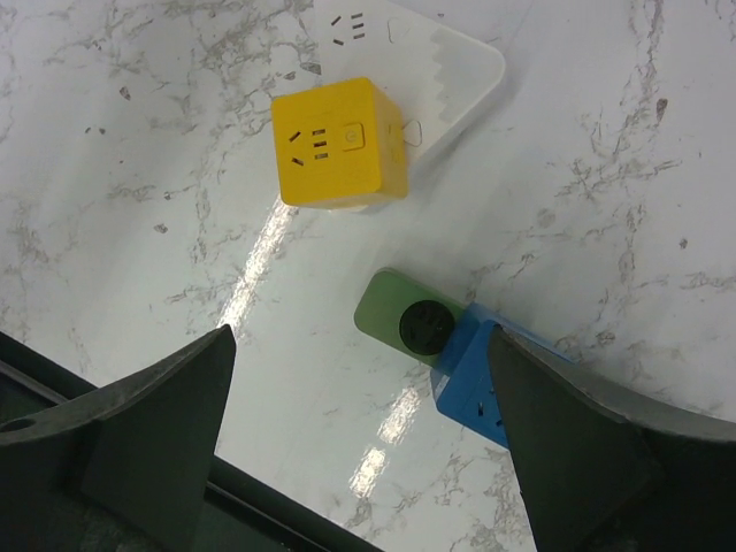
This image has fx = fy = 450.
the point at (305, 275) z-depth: 336 mm.
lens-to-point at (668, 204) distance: 311 mm.
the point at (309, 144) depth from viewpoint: 240 mm.
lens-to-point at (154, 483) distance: 94 mm.
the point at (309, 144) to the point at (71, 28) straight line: 243 mm.
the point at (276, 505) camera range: 356 mm.
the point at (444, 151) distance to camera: 320 mm.
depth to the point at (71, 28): 335 mm.
